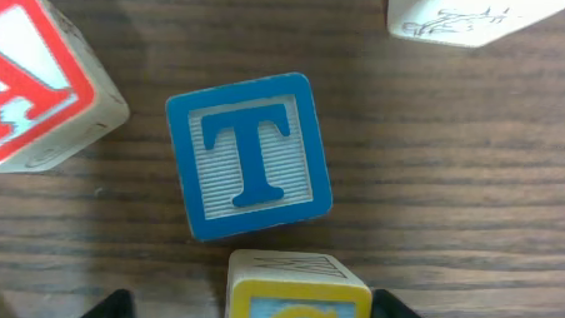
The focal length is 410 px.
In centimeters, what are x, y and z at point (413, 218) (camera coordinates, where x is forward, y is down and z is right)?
(12.0, 1.7, 3.7)

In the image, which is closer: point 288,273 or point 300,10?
point 288,273

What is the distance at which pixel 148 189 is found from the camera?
109 mm

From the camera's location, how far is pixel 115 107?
0.092 m

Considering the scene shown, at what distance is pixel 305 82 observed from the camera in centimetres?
8.5

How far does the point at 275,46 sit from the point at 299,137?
1.62 inches

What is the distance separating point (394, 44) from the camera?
120 mm

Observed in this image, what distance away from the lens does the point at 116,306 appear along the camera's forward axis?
0.080 meters

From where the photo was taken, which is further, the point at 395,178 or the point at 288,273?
the point at 395,178

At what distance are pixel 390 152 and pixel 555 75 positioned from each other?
55 millimetres

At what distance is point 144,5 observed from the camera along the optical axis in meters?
0.110

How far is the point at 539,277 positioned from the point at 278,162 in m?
0.095

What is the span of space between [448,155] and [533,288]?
4.8 cm

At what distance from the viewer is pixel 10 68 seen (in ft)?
0.249

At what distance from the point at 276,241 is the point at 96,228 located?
0.164 feet

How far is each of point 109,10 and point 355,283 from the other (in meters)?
0.094

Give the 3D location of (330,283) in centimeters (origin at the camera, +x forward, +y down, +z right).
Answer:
(8.5, 2.6, 1.0)

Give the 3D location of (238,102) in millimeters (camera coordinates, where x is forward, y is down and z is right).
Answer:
(82, -11, -9)

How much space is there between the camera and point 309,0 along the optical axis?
117 millimetres

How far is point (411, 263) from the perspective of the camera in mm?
120
